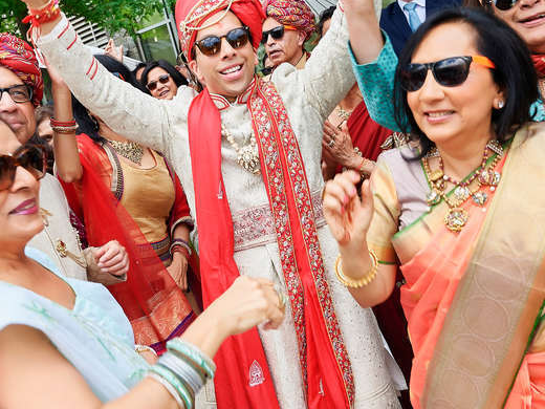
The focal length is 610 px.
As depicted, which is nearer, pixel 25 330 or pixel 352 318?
pixel 25 330

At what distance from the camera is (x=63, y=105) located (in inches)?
97.0

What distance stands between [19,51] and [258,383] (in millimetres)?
1646

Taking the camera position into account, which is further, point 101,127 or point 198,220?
point 101,127

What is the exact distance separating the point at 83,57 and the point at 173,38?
21.4 feet

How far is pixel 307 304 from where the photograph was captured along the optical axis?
7.32ft

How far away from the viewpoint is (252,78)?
7.75ft

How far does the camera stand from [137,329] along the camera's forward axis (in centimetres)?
251

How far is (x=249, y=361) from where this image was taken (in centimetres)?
227

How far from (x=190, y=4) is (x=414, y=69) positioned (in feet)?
3.34

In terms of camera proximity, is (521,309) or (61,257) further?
(61,257)

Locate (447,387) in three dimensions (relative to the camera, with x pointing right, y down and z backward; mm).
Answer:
(511, 537, -1844)

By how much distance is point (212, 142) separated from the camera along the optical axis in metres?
2.24

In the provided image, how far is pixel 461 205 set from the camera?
5.82 ft

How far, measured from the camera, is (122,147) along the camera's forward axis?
118 inches

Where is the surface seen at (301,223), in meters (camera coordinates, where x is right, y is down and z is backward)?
(0.10, 0.07, -2.25)

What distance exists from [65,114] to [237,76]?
77 cm

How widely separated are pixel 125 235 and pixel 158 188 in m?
0.60

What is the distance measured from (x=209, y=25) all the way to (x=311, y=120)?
1.76ft

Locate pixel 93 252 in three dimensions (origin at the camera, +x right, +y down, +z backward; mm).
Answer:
(-688, 183, -2306)

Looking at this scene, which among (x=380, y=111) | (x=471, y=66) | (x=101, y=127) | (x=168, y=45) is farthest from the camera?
(x=168, y=45)

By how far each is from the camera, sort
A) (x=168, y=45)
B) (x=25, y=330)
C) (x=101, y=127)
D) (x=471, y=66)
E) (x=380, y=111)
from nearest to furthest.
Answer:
1. (x=25, y=330)
2. (x=471, y=66)
3. (x=380, y=111)
4. (x=101, y=127)
5. (x=168, y=45)

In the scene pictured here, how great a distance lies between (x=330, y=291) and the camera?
7.54ft
